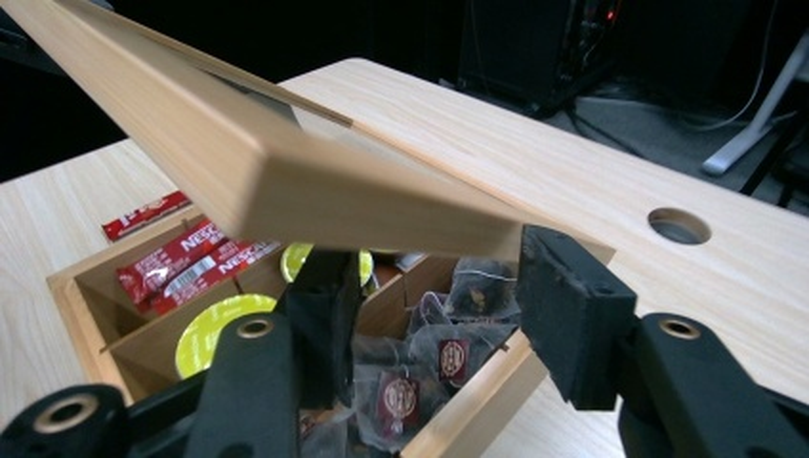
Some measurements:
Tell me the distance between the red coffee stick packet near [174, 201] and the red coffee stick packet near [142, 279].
Around 17 cm.
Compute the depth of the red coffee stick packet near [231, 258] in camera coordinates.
Around 25 cm.
